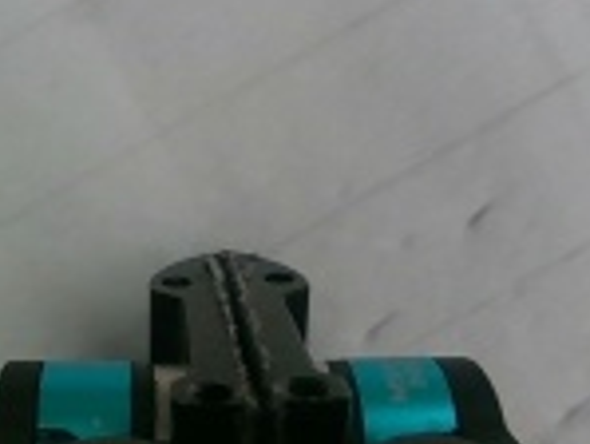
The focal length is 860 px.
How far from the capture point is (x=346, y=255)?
0.369 ft

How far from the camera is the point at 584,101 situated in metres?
0.119

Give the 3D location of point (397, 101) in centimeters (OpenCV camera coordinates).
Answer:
(1.2, -1.5, 11.4)

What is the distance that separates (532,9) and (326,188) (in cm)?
3.4

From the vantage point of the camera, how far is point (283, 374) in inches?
2.89

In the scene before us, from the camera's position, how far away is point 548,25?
0.118 meters

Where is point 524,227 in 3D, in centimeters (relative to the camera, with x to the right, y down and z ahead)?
(2.8, 0.1, 11.7)

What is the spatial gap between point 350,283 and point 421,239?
0.035 feet

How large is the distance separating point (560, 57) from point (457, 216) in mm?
24

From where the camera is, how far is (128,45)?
108 mm

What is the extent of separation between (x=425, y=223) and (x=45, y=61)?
0.052 meters

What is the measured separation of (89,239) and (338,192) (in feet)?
0.105

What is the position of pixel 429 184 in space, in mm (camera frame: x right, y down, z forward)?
(16, -5, 115)

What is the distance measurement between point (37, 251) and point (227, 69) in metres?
0.033

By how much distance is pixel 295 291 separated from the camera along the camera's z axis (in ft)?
0.286

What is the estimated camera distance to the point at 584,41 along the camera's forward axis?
0.390 ft

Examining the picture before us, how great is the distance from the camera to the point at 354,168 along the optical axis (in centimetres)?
11.3

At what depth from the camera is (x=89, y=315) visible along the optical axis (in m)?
0.106
